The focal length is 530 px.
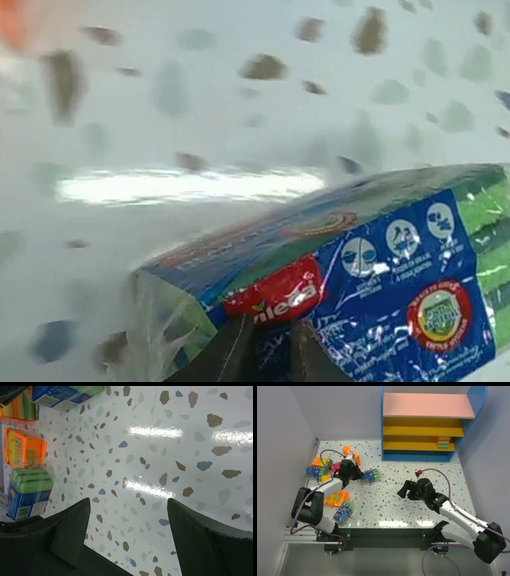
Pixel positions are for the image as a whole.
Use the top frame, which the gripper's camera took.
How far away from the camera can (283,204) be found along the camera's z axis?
22.4 centimetres

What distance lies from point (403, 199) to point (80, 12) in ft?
0.43

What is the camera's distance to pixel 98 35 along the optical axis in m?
0.20

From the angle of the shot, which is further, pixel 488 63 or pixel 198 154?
pixel 488 63

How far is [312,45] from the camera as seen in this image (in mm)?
235

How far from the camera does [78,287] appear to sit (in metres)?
0.19

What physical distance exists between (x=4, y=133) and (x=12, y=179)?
0.02 m

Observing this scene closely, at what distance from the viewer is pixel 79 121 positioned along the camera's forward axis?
197 millimetres

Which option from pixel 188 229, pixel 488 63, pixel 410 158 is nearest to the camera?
pixel 188 229

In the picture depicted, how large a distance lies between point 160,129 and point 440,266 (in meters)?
0.12

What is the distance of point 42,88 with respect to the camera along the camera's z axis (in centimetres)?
19.4

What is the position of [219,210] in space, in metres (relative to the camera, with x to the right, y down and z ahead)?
(-0.013, 0.008, 0.214)

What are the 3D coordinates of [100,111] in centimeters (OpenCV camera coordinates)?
(-5.5, -2.8, 20.0)

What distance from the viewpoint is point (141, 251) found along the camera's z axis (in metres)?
0.20

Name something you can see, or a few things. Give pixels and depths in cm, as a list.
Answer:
- pack [415, 291]: 15.1 cm

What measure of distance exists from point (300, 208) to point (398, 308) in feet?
0.25

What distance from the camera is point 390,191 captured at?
0.607ft

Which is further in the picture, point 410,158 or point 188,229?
point 410,158
